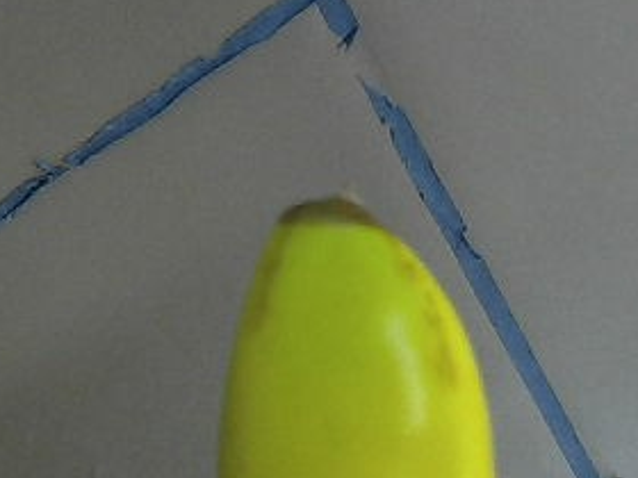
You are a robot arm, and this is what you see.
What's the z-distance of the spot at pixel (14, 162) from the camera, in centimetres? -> About 33 centimetres.
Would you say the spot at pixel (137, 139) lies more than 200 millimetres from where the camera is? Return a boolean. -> True
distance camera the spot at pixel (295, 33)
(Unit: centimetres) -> About 36 centimetres.
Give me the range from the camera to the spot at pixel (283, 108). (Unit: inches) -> About 14 inches.
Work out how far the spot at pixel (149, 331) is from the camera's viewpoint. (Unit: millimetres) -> About 381 millimetres.
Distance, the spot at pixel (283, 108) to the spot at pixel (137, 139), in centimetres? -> About 5 centimetres.
